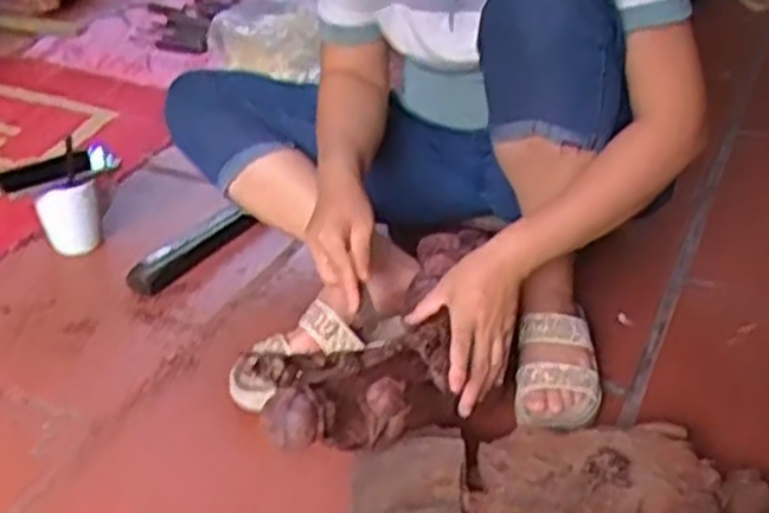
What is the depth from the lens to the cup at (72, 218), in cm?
125.7
